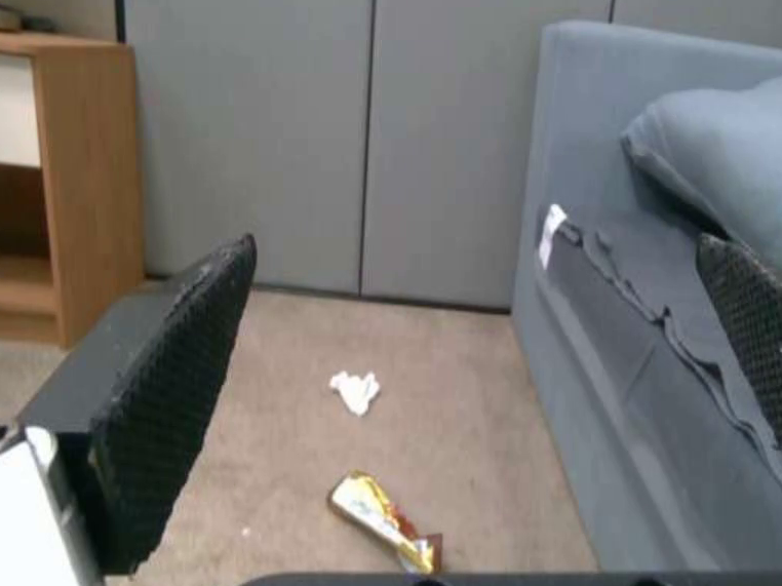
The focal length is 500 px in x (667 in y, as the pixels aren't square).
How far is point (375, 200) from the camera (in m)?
1.358
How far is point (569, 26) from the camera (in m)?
1.128
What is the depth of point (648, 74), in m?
1.119
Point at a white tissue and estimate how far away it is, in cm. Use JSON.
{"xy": [356, 389], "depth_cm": 100.2}
